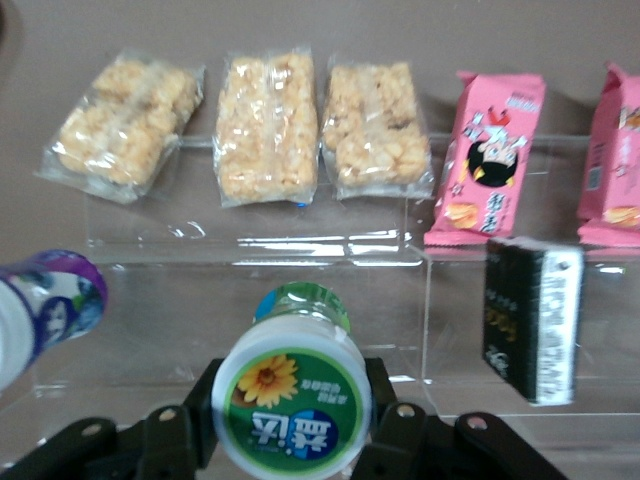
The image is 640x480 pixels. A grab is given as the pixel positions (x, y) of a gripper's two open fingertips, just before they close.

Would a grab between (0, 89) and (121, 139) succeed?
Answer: No

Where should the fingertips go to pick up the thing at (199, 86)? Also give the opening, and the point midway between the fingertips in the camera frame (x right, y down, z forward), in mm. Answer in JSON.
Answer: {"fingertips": [[78, 97], [193, 149]], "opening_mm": 89, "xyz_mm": [-135, -84, 275]}

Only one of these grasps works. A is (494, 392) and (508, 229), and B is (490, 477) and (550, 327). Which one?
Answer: A

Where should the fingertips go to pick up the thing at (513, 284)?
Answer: [[455, 316], [587, 307]]

